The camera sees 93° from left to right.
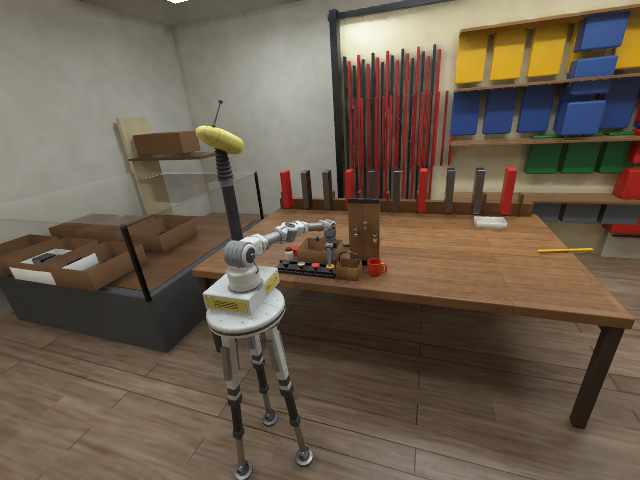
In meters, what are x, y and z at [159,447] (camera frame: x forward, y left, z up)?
(1.785, 0.944, -1.220)

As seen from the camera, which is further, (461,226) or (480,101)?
(480,101)

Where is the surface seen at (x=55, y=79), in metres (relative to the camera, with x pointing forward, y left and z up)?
(3.492, 3.042, 1.846)

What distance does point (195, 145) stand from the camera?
13.955 feet

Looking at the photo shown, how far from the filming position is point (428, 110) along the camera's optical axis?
11.142 ft

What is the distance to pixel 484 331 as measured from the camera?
2.477 m

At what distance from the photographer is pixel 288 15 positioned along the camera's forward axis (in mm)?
4361

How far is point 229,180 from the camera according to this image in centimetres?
125.7

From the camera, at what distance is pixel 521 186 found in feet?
11.392

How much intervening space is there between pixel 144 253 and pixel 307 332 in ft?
5.394

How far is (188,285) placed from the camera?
267.3cm

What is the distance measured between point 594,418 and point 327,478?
1.575 m

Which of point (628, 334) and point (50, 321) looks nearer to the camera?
point (628, 334)

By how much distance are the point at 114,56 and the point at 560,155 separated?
5659mm

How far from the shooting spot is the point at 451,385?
6.661 ft

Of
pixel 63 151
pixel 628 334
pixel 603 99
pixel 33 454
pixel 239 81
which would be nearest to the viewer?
pixel 33 454

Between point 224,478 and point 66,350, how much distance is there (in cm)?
200.0

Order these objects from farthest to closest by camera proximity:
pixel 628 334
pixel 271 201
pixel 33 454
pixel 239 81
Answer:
1. pixel 271 201
2. pixel 239 81
3. pixel 628 334
4. pixel 33 454

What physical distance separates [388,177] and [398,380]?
100.51 inches

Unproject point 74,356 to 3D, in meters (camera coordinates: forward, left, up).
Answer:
(2.553, 2.065, -0.980)

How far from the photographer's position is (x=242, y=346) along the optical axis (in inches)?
99.17

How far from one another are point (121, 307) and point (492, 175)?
13.025 ft

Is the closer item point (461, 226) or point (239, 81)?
point (461, 226)
